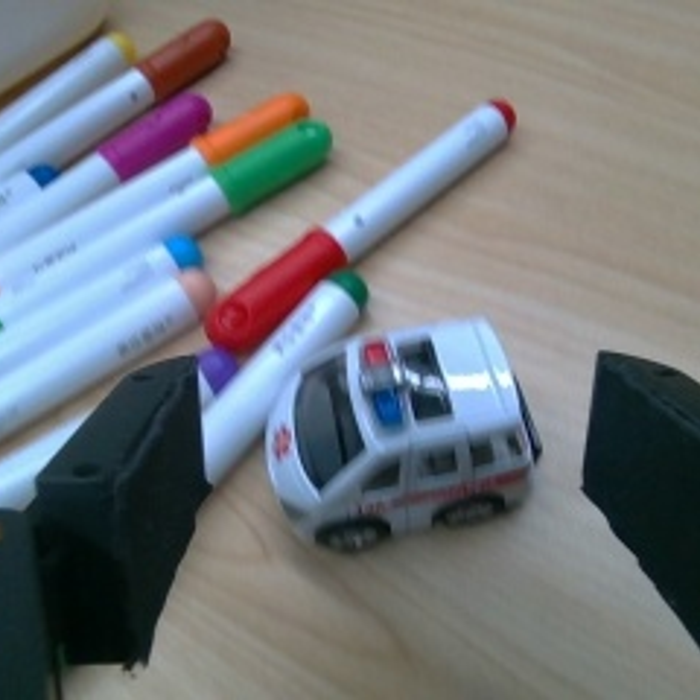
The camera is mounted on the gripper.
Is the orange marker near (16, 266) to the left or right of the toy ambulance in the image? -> left
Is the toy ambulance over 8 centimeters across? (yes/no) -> no
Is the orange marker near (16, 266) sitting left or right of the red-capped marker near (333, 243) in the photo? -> left
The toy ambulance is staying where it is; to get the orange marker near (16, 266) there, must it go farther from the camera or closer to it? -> closer
